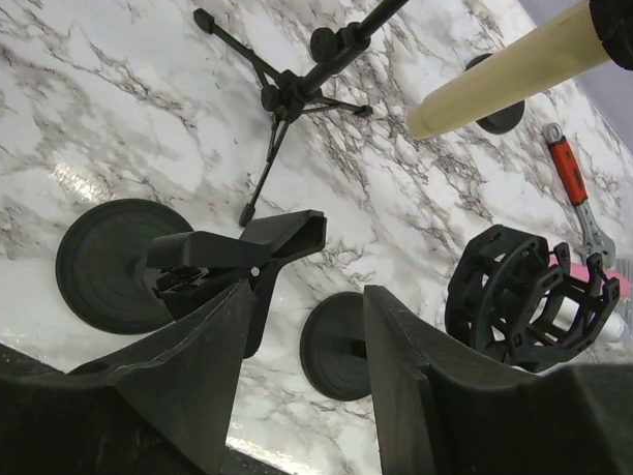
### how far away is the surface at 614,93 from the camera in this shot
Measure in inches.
About 26.0in

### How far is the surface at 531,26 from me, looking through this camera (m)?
About 0.618m

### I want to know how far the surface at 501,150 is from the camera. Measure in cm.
About 55.9cm

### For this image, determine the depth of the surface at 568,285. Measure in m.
About 0.262m

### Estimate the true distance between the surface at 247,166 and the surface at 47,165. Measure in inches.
About 6.4in

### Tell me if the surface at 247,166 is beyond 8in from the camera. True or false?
True

